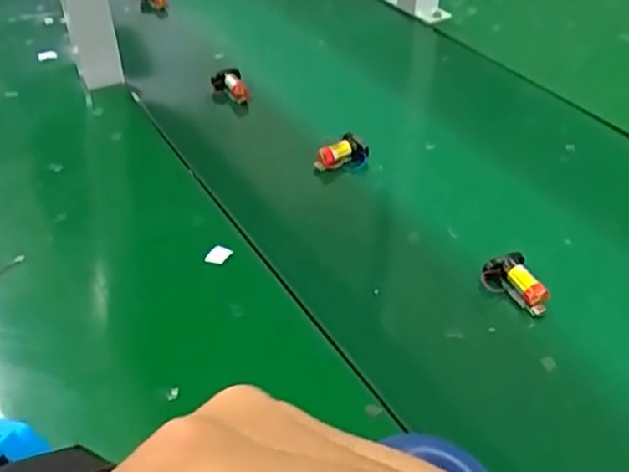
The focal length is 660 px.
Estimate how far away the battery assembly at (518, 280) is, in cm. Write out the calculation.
Edge pixels: (486, 262), (548, 298)
Actual size ≈ 5.2 cm
Size in pixels = sqrt((548 - 486)^2 + (298 - 262)^2) = 72 px
Depth = focal length * actual size / size in pixels = 660 * 5.2 / 72 = 47.7 cm
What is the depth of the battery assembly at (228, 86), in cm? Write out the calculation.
Edge pixels: (222, 69), (239, 104)
Actual size ≈ 4.3 cm
Size in pixels = sqrt((239 - 222)^2 + (104 - 69)^2) = 39 px
Depth = focal length * actual size / size in pixels = 660 * 4.3 / 39 = 72.8 cm
